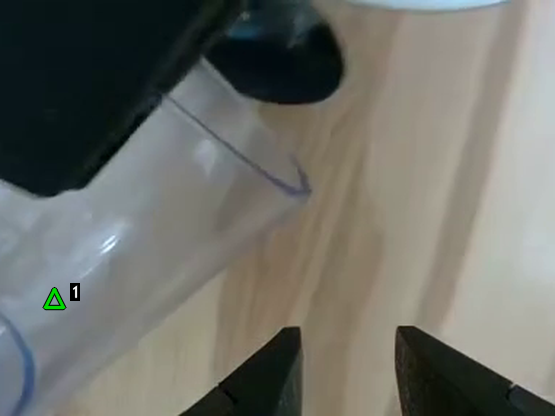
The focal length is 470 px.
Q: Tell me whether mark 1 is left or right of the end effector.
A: left
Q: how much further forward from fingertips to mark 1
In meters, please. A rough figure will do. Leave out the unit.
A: 0.06
